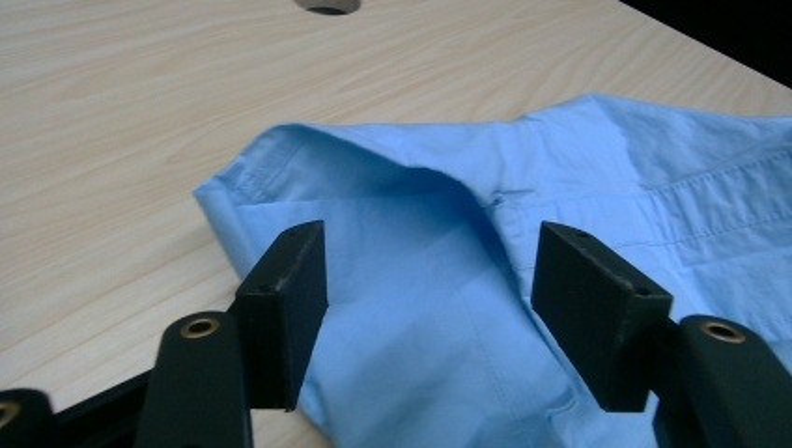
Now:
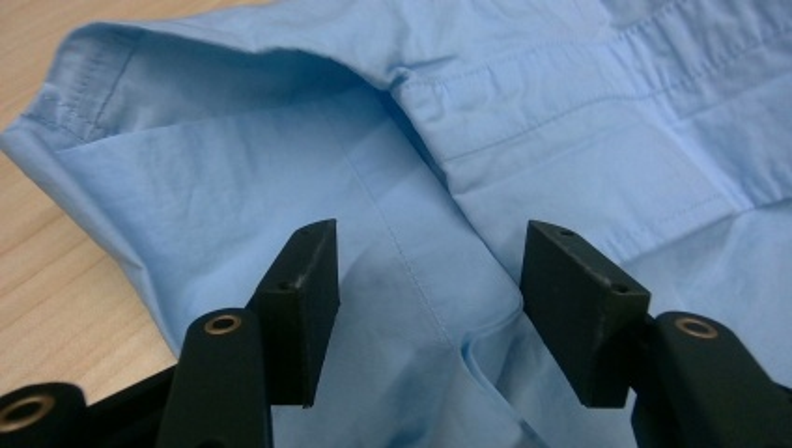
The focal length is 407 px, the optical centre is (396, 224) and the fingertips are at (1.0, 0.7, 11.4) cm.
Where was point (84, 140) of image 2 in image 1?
[251, 202]
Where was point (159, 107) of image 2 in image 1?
[309, 185]
